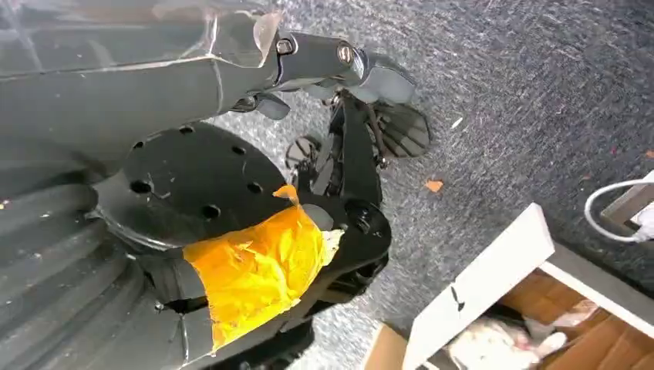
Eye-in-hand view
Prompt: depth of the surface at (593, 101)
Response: 0.466 meters

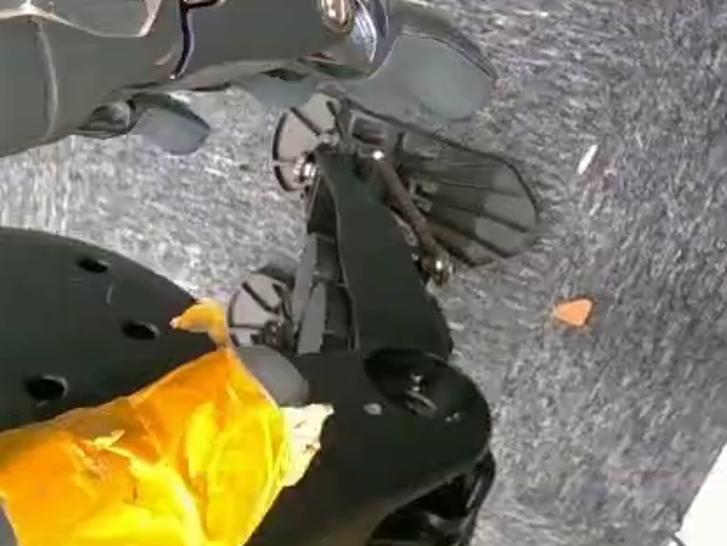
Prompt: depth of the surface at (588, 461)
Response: 0.644 meters

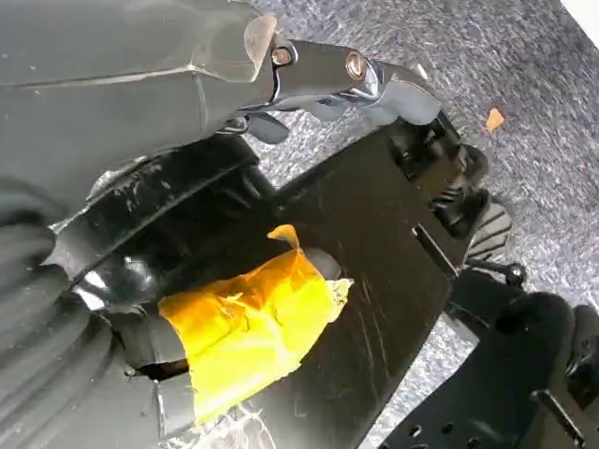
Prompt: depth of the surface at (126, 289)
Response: 0.141 meters

